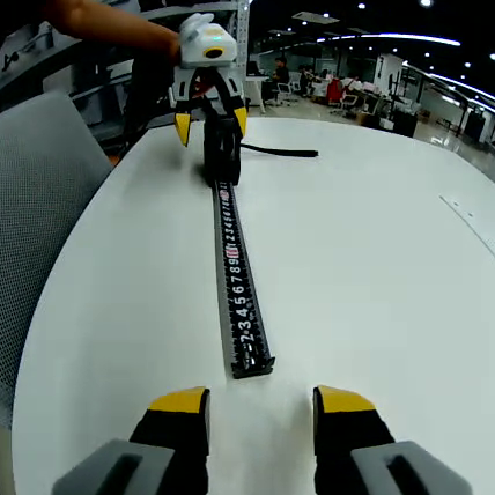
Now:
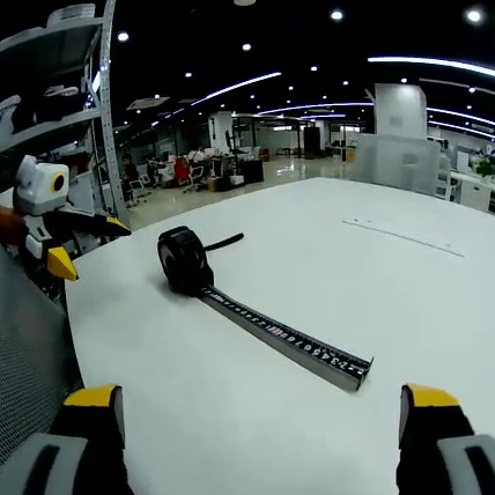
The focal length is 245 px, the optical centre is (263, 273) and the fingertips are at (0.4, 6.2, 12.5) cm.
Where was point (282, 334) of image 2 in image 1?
[233, 260]
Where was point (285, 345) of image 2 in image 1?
[223, 272]
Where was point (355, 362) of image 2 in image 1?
[260, 346]
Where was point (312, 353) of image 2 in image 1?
[235, 298]
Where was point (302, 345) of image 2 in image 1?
[237, 283]
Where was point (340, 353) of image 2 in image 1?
[258, 322]
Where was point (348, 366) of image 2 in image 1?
[248, 343]
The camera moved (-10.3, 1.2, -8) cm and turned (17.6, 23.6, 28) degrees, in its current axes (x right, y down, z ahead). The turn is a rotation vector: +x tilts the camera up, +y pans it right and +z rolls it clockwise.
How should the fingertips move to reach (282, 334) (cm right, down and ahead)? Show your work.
Match in image 1: (233, 260)
Lens distortion: small
Without the rotation = (233, 260) rotated by (-17.6, -23.6, -28) degrees = (135, 386)
Parallax in x = 135 - 282 = -147 px
Pixels from centre = 135 - 263 = -128 px
Depth = (focal length * move right - pixels from centre * move ahead) / parallax = (245 * (-10.3) - (-128) * (-8)) / (-147) = (-2523.5 - 1024) / (-147) = -3547.5 / (-147) = 24.1 cm
Right of the camera = (x - centre x) * depth / focal length = (282 - 263) * 24.1 / 245 = 1.9 cm
Down from the camera = (y - centre y) * depth / focal length = (334 - 273) * 24.1 / 245 = 6.0 cm
Offset = (right, down, depth) - fingertips = (1.9, 6.0, 24.1) - (0.4, 6.2, 12.5) = (1.5, -0.2, 11.6) cm
Would the fingertips close on that exact spot? no
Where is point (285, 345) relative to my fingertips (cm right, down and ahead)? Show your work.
Match in image 1: (223, 272)
Lens distortion: small
Without the rotation = (223, 272) rotated by (-17.6, -23.6, -28) degrees = (128, 407)
Parallax in x = 128 - 285 = -157 px
Pixels from centre = 128 - 263 = -135 px
Depth = (focal length * move right - pixels from centre * move ahead) / parallax = (245 * (-10.3) - (-135) * (-8)) / (-157) = (-2523.5 - 1080) / (-157) = -3603.5 / (-157) = 23.0 cm
Right of the camera ~ 2.0 cm
Down from the camera ~ 6.9 cm
Offset = (right, down, depth) - fingertips = (2.0, 6.9, 23.0) - (0.4, 6.2, 12.5) = (1.6, 0.7, 10.5) cm
Would the fingertips close on that exact spot? no
